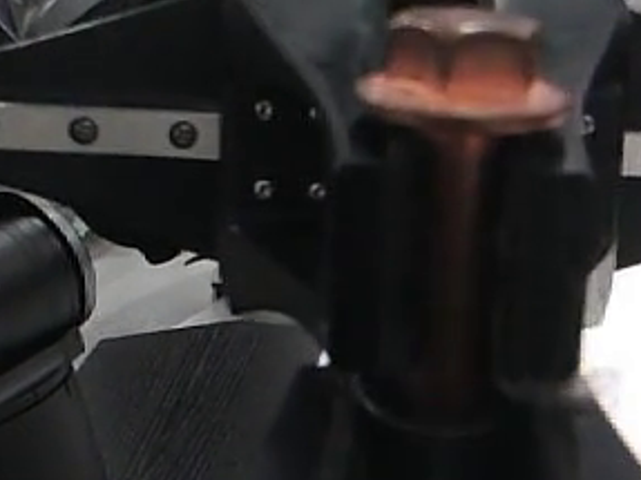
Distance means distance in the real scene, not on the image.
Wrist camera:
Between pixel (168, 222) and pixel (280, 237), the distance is 22 millimetres.
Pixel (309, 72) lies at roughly 121 millimetres from the camera.
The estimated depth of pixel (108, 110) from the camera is 157 millimetres.
